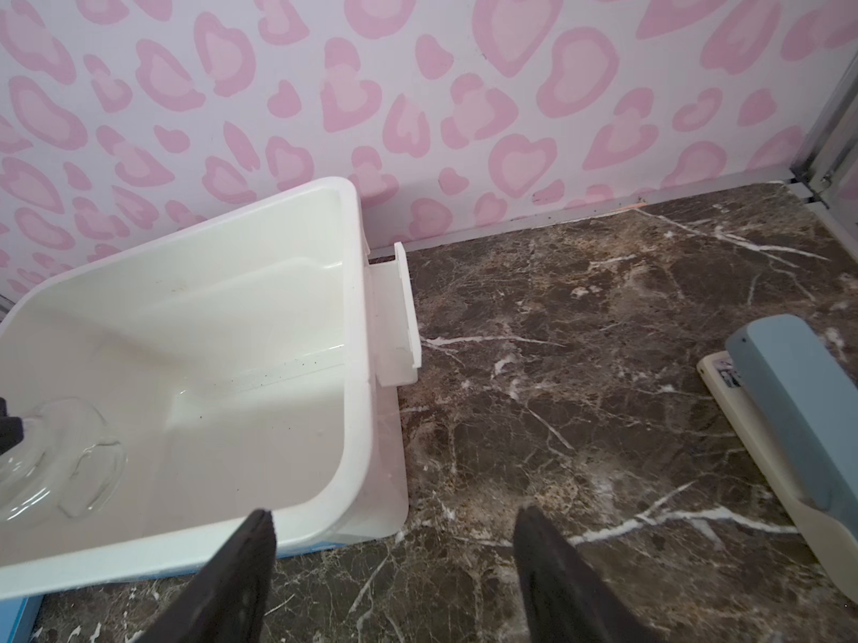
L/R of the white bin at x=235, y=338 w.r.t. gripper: left
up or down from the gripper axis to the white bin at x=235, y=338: down
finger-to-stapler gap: 27.3 cm
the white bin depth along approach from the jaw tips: 27.1 cm
